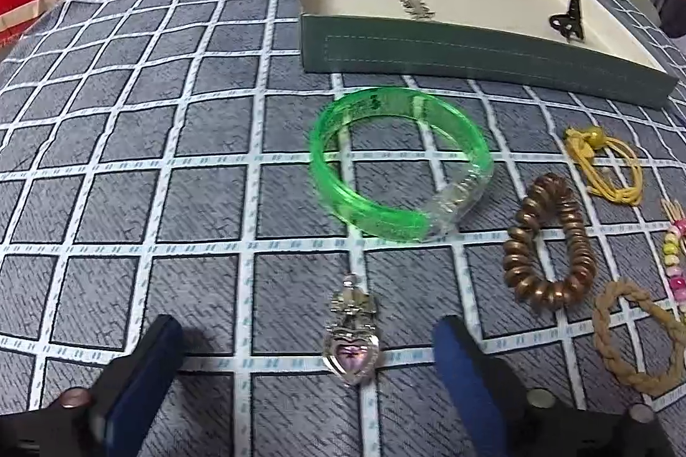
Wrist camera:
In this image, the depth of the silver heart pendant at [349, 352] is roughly 4.5 inches.
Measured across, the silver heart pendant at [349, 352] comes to 0.7 inches.
